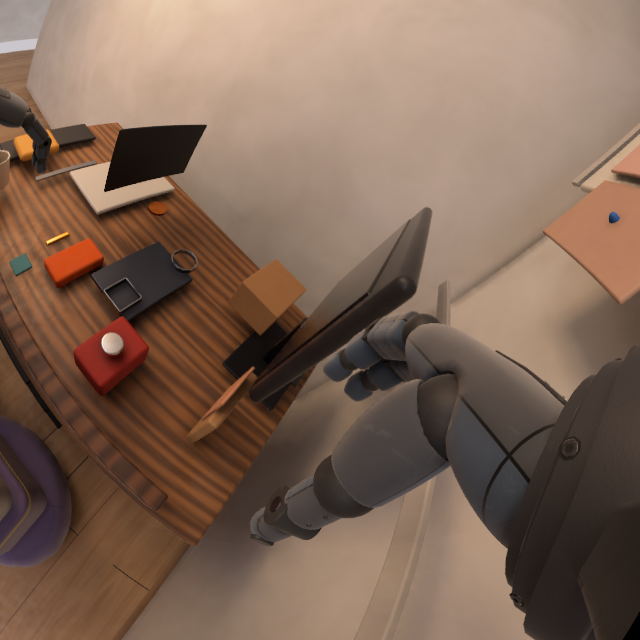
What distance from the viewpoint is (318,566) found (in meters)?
0.436

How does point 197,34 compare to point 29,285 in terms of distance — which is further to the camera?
point 197,34

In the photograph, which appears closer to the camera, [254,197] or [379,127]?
[379,127]

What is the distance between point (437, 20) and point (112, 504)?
2.061 m

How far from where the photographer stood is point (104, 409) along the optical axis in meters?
0.430

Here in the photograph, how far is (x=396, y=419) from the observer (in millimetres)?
68

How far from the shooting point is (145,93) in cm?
95.1

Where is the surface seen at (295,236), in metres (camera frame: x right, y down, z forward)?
(-0.094, -0.319, 1.083)

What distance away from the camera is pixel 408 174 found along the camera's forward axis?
0.814 meters

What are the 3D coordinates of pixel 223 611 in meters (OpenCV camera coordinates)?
(-0.240, 0.724, 0.436)

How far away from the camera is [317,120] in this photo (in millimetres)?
821

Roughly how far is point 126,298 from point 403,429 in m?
0.654

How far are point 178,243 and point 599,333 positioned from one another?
3.314 ft

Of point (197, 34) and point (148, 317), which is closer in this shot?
point (148, 317)

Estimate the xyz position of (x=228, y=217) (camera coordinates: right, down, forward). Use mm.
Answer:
(-390, -437, 1153)

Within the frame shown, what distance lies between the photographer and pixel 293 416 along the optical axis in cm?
137.6

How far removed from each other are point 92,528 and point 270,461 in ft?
2.753

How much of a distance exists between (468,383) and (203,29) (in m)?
1.481

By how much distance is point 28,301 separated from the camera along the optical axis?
1.300 ft

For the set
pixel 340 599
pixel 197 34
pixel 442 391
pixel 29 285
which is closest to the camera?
pixel 442 391

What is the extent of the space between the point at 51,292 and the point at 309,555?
2.612 ft

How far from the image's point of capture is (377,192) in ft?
2.899

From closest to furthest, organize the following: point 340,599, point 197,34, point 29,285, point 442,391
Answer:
point 442,391, point 340,599, point 29,285, point 197,34
